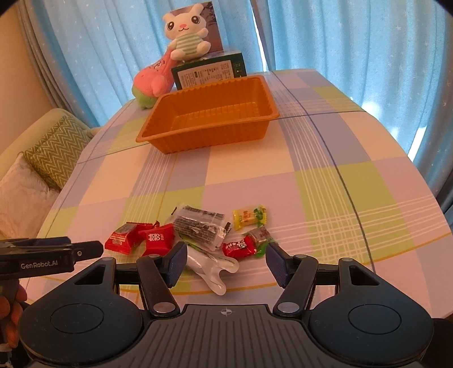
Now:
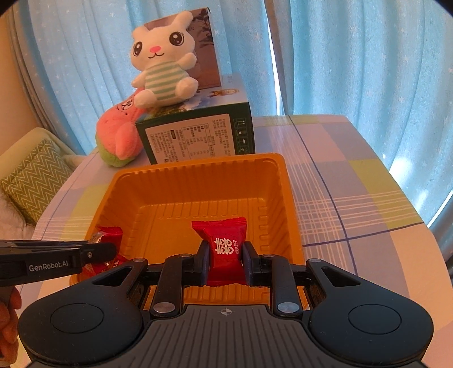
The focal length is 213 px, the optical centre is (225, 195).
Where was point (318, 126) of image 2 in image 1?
[292, 74]
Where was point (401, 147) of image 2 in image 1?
[368, 93]
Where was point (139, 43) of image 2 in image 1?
[171, 22]
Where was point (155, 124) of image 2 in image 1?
[184, 68]
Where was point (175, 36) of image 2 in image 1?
[194, 18]
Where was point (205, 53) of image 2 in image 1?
[211, 29]
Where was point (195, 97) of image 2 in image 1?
[208, 54]
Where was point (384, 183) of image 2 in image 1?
[337, 96]
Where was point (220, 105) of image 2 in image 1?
[225, 55]
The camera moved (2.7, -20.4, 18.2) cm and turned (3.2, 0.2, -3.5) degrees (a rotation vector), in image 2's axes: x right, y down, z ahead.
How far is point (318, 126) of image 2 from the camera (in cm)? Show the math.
Same point in image 1: (292, 74)
Lens distortion: too large to triangulate
Depth: about 47.6 cm
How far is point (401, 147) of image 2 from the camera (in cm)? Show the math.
Same point in image 1: (368, 93)
Lens distortion: too large to triangulate
Depth: about 52.8 cm
